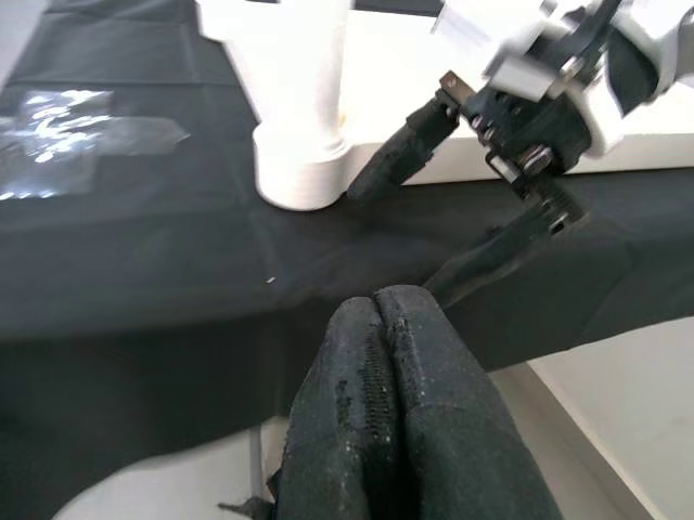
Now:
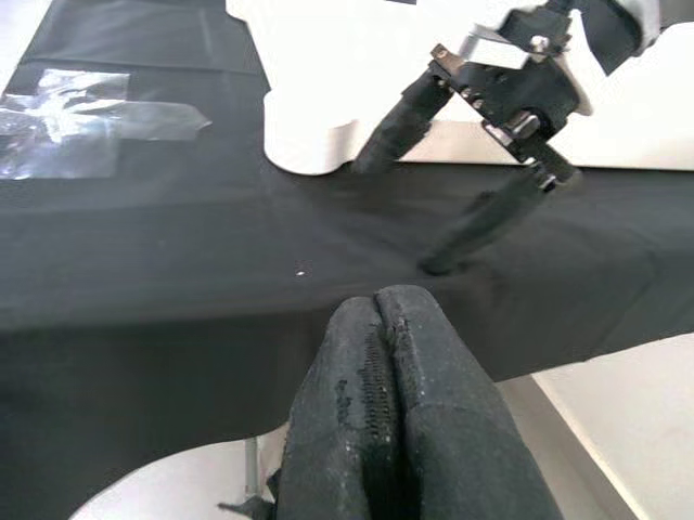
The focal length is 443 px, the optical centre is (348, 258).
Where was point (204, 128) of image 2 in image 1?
[183, 140]
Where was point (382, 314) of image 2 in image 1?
on the gripper
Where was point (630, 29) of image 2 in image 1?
moved
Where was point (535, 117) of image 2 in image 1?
moved
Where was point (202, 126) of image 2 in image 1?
[180, 139]
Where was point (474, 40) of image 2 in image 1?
moved
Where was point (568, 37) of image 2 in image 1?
moved
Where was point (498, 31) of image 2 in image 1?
moved
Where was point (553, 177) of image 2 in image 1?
moved
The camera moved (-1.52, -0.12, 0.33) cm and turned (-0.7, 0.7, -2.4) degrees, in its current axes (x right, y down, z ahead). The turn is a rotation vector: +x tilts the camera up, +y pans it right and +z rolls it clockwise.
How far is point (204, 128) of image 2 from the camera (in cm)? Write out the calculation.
In image 1: (183, 140)
Lens distortion: small
Without the rotation = (183, 140) rotated by (0.7, -0.7, 2.4) degrees = (181, 127)
Disparity in x = 181 - 204 = -23 px
Pixels from centre = 181 - 348 = -167 px
Depth = (focal length * move right - pixels from centre * move ahead) / disparity = (443 * (-1.52) - (-167) * 0.33) / (-23) = (-673.36 - (-55.11)) / (-23) = -618.25 / (-23) = 26.9 cm
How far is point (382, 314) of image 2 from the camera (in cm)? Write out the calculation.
In image 1: it moves with the camera, so can't triangulate
Depth ≈ 8.1 cm
